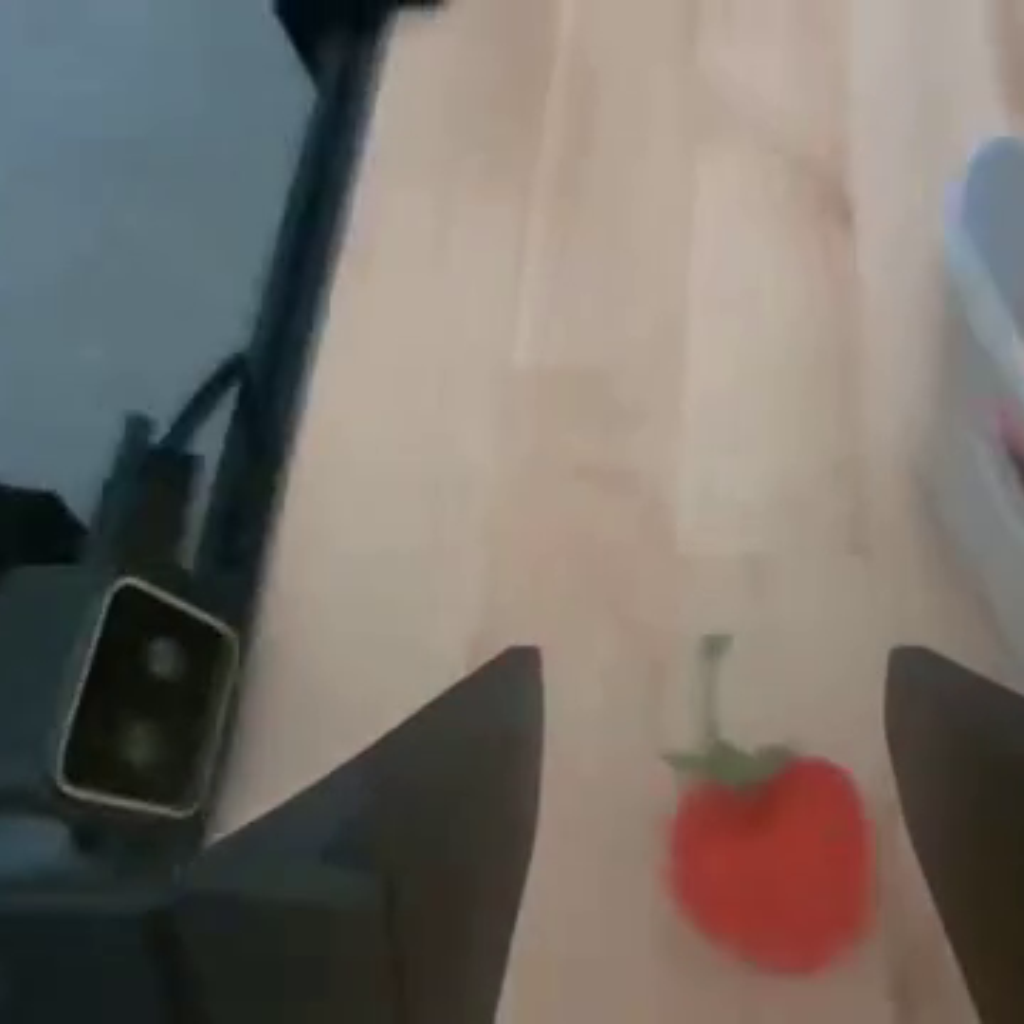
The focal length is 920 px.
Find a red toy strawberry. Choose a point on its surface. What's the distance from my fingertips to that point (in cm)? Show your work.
Where the fingertips would meet: pixel (732, 675), depth ≈ 10.9 cm
Red toy strawberry: pixel (772, 834), depth ≈ 16.3 cm
Forward = object depth − fingertip depth = 16.3 − 10.9 = 5.4 cm
Right of the fingertips ≈ 1.2 cm
Down from the fingertips ≈ 3.7 cm
Straight-line distance = √(forward² + right² + down²) = √(5.4² + 1.2² + 3.7²) = 6.7 cm
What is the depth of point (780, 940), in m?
0.161
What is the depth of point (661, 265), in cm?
25.7
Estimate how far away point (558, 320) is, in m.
0.253
